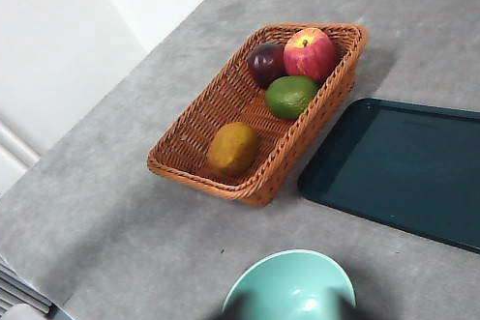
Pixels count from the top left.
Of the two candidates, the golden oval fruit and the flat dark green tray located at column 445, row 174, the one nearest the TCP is the flat dark green tray.
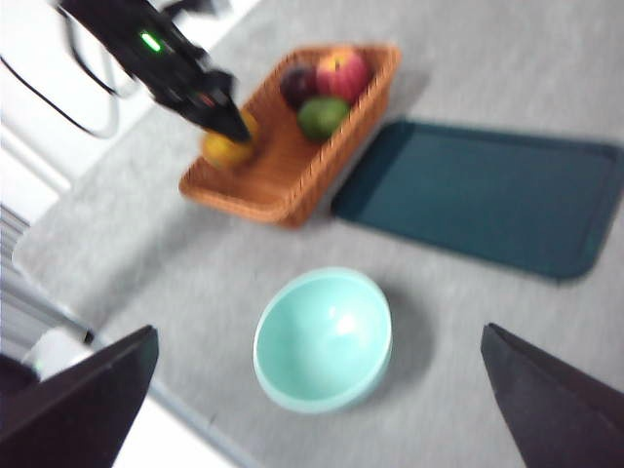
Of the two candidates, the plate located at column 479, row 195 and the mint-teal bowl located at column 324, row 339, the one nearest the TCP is the mint-teal bowl.
